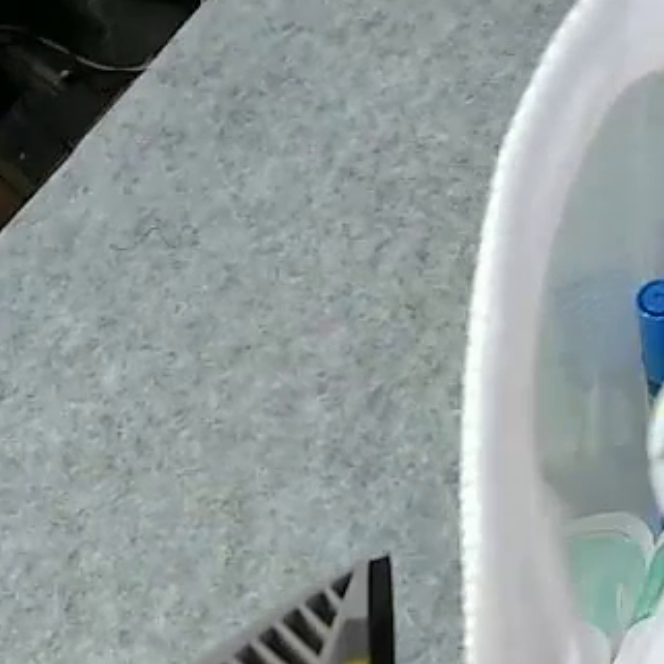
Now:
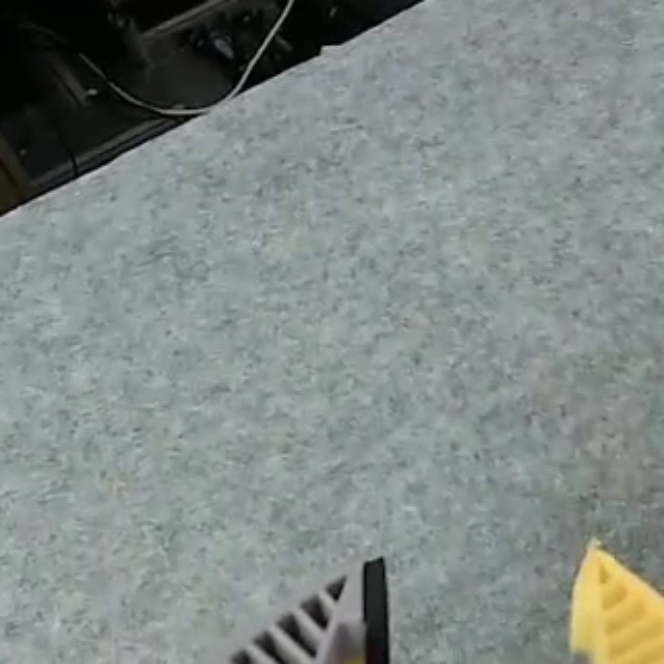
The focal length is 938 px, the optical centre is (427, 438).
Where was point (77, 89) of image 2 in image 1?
[50, 75]
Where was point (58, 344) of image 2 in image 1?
[82, 352]
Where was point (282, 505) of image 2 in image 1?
[334, 446]
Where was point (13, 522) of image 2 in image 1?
[94, 536]
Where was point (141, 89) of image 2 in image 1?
[108, 53]
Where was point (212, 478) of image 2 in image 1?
[261, 440]
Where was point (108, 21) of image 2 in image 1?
out of view
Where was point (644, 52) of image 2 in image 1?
out of view
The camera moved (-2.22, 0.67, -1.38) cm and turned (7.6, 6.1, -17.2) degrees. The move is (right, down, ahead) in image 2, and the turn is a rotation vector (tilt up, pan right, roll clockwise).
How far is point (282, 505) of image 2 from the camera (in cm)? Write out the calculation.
Same point in image 1: (334, 446)
Lens distortion: small
With the camera's turn undone = (334, 446) rotated by (-7.6, -6.1, 17.2) degrees = (215, 527)
Parallax in x = 215 - 282 = -67 px
Pixels from centre = 215 - 427 = -212 px
Depth = (focal length × move right - pixels from centre × move ahead) / parallax = (938 × (-2.22) - (-212) × (-1.38)) / (-67) = (-2082.36 - 292.56) / (-67) = -2374.92 / (-67) = 35.4 cm
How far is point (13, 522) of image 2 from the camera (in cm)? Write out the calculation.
Same point in image 1: (94, 536)
Lens distortion: small
With the camera's turn undone = (94, 536) rotated by (-7.6, -6.1, 17.2) degrees = (-63, 544)
Parallax in x = -63 - 13 = -76 px
Pixels from centre = -63 - 427 = -490 px
Depth = (focal length × move right - pixels from centre × move ahead) / parallax = (938 × (-2.22) - (-490) × (-1.38)) / (-76) = (-2082.36 - 676.2) / (-76) = -2758.56 / (-76) = 36.3 cm
